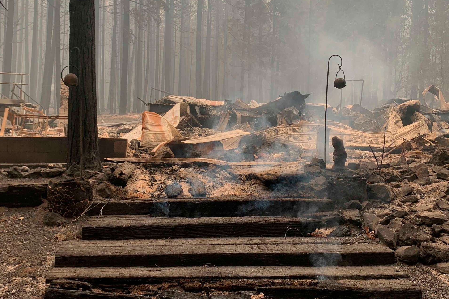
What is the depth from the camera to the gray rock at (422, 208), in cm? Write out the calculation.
Opposite edges: (411, 209), (431, 209)
Physical size parallel to the image plane ≈ 26.0 cm
Size in the image = 431 − 411 = 20 px
Focal length ≈ 330 px
Distance = focal length × physical size / size in the image = 330 × 26.0 / 20 = 429.0 cm
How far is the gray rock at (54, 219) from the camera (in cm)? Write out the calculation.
Opposite edges: (43, 219), (65, 220)
Physical size parallel to the image plane ≈ 28.8 cm
Size in the image = √((65 − 43)² + (220 − 219)²) = 22 px
Distance = focal length × physical size / size in the image = 330 × 28.8 / 22 = 432.0 cm
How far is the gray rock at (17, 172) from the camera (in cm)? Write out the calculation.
Opposite edges: (6, 170), (28, 170)
Physical size parallel to the image plane ≈ 35.8 cm
Size in the image = 28 − 6 = 22 px
Distance = focal length × physical size / size in the image = 330 × 35.8 / 22 = 537.0 cm
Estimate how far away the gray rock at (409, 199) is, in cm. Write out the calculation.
Opposite edges: (399, 200), (419, 197)
Physical size parallel to the image plane ≈ 26.8 cm
Size in the image = √((419 − 399)² + (200 − 197)²) = 20 px
Distance = focal length × physical size / size in the image = 330 × 26.8 / 20 = 442.2 cm
